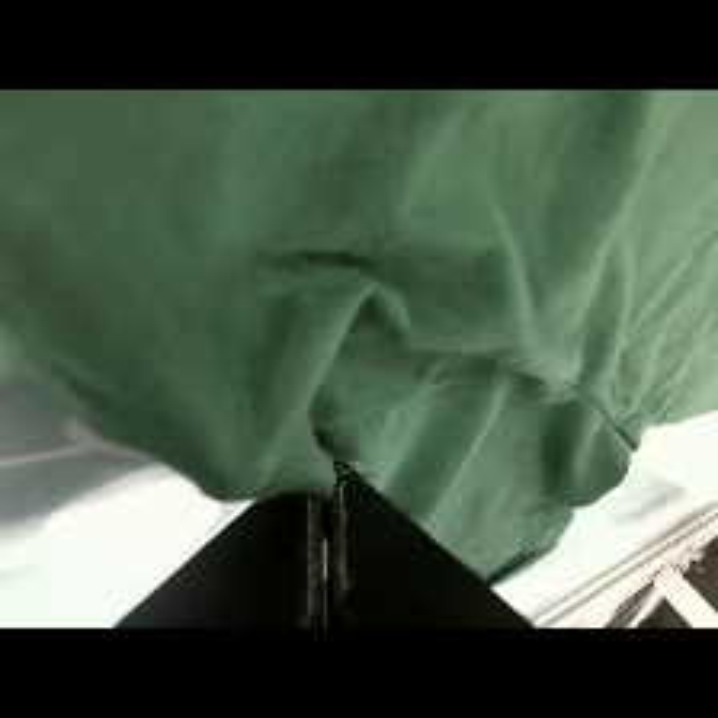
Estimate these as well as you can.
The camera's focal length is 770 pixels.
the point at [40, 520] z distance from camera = 14.5 cm
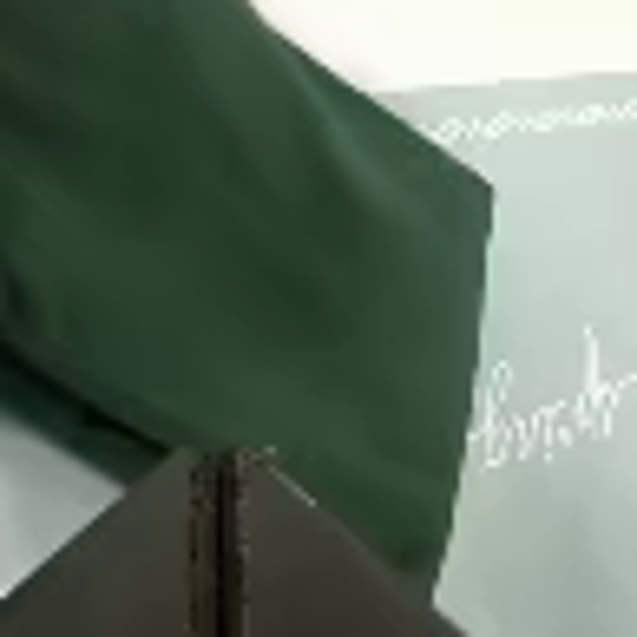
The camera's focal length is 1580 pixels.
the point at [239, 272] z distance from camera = 48.8 cm
